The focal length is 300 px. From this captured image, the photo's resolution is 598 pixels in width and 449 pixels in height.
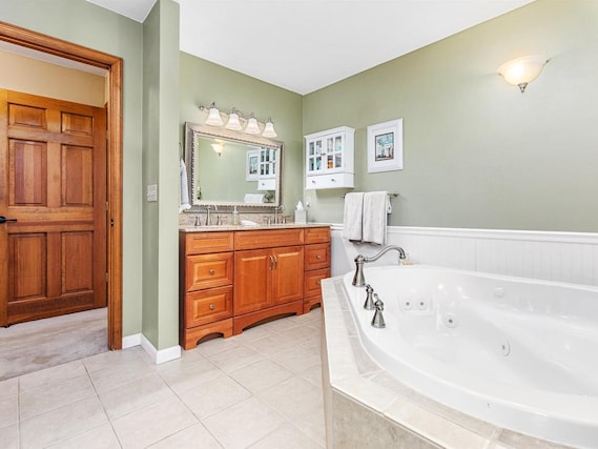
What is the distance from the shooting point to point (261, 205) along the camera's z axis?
10.9 ft

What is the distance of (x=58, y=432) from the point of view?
1418 millimetres

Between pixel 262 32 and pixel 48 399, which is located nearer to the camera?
pixel 48 399

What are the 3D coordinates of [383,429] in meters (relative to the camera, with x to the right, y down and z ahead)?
(0.22, 0.53, 0.77)

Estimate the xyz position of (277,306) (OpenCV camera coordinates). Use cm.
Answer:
(-18, 74, 272)

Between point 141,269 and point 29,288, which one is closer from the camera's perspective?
point 141,269

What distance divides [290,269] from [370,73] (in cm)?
212

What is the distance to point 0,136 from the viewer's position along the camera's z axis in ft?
8.65

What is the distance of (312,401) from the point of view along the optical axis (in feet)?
5.22

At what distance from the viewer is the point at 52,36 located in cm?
198

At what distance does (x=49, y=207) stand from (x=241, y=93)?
83.3 inches

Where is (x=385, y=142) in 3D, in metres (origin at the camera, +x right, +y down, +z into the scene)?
(0.84, -0.80, 2.89)

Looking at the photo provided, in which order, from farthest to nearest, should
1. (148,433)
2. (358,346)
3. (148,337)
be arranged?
1. (148,337)
2. (148,433)
3. (358,346)

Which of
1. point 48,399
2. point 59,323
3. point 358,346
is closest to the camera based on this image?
point 358,346

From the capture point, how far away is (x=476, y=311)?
189cm

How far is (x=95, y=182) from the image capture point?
3.13 meters

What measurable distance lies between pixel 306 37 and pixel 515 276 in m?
2.47

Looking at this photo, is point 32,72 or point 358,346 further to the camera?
point 32,72

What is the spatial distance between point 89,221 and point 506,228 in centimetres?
373

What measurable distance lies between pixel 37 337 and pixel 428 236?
329 centimetres

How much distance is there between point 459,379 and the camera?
82 cm

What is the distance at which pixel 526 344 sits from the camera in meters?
1.59

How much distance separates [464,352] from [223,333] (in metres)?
1.70
